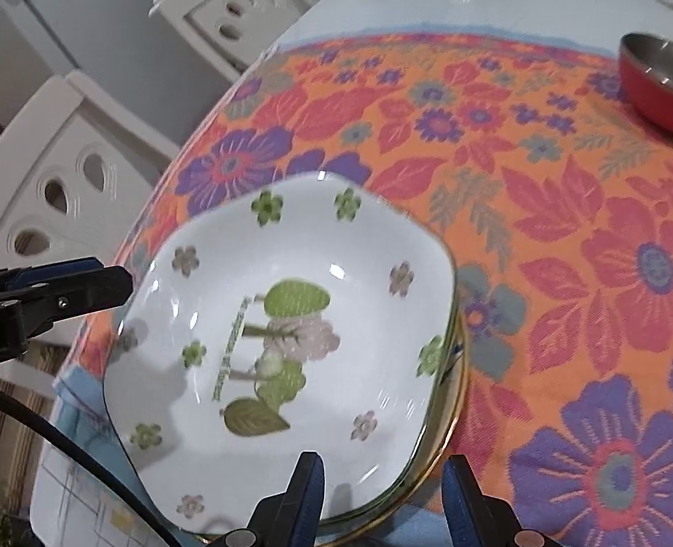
### How far off is the spot at [547, 431] from the spot at [255, 284] (mm)? Roughly is fine. Answer in a sentence.
Between the spot at [255, 284] and the spot at [547, 431], the distance is 179 mm.

### By how much does the camera's distance to the spot at [215, 213] exceed its distance to the spot at [547, 431] (mm)? Roughly is fine. Answer in a sentence.
The offset in depth of the spot at [215, 213] relative to the spot at [547, 431] is 77 mm.

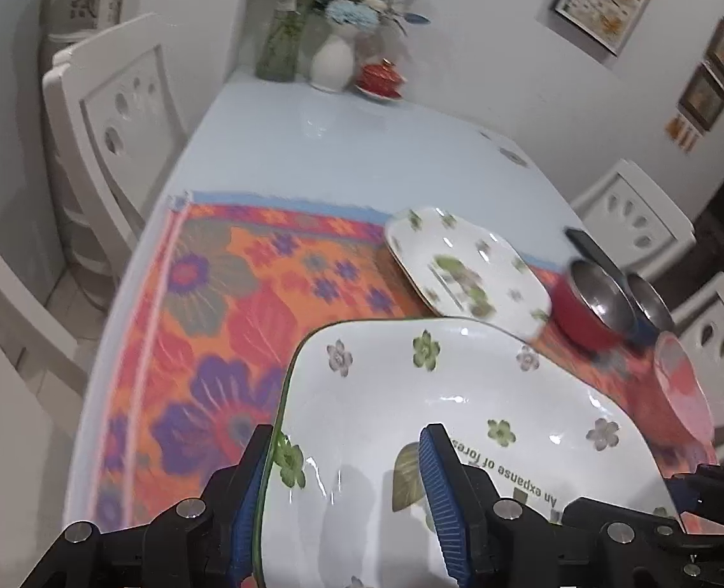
### How far off is the spot at [66, 235] from the spot at [326, 194] (mm)? Roughly is fine. Answer in a sentence.
Between the spot at [326, 194] and the spot at [66, 235], the distance is 1081 mm.

### By how much does the camera's distance to the spot at [326, 194] exceed its distance to the spot at [582, 324] (mm)? Roughly is fine. Answer in a sentence.
The offset in depth of the spot at [326, 194] relative to the spot at [582, 324] is 82 mm.

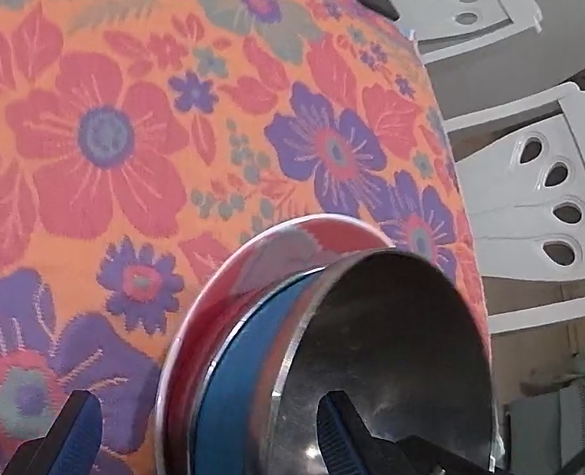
### How far off is the spot at [413, 147] from the spot at [291, 119] (mm)? Roughly is fine. Answer in a sentence.
Between the spot at [291, 119] and the spot at [413, 147], the distance is 143 mm.

### By how much does the camera's distance to the spot at [413, 147] exceed its distance to the spot at [291, 119] (mm)? Roughly is fine. Answer in a sentence.
The offset in depth of the spot at [413, 147] relative to the spot at [291, 119] is 91 mm.

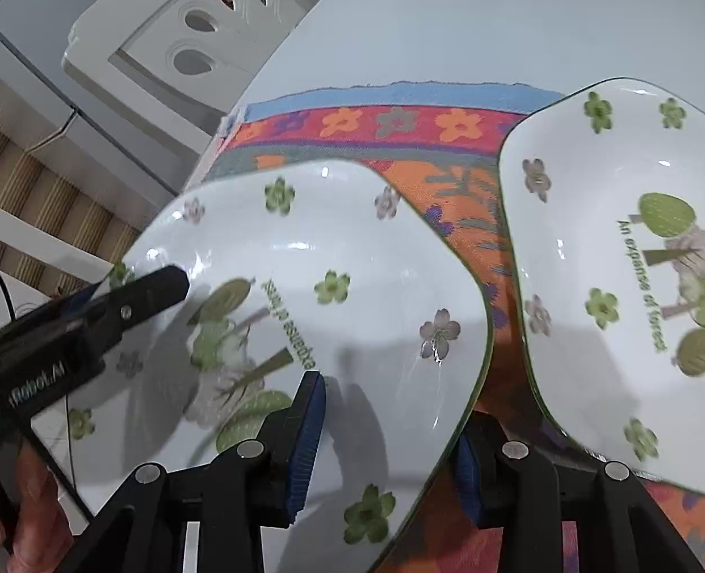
### How far off is the spot at [377, 338] from the spot at [650, 396] (mm)? Roughly is fine. Answer in a sentence.
Between the spot at [650, 396] and the spot at [377, 338], the distance is 115 mm.

### By how much does the camera's distance to the spot at [261, 312] exceed its distance to the spot at [575, 293] (mm)? Roughly is fine. Answer in a sentence.
The offset in depth of the spot at [261, 312] relative to the spot at [575, 293] is 39 mm.

